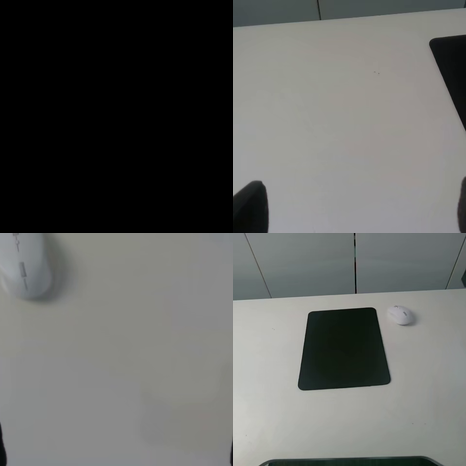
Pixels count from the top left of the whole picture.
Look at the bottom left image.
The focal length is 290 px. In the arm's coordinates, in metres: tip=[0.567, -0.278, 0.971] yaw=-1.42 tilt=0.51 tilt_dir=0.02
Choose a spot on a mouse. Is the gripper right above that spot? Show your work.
Mouse: at (21, 267)
Going straight down, the gripper lands at: (90, 395)
Offset right in the image ≈ -0.082 m
Offset up in the image ≈ 0.151 m
Image right, in the arm's axes = (cos(yaw), sin(yaw)) = (cos(-1.42), sin(-1.42)) = (0.150, -0.989)
Image up, in the arm's axes = (-sin(yaw), cos(yaw)) = (0.989, 0.150)
Move = offset right × image right + offset up × image up = -0.082 × (0.150, -0.989) + 0.151 × (0.989, 0.150) = (0.137, 0.104) m
Target = tip + move = (0.567, -0.278) + (0.137, 0.104) = (0.704, -0.174) m
Length of the move = √(0.137² + 0.104²) = 0.172 m
Lined up (within 0.02 m)? 0.172 ≥ 0.02, so no
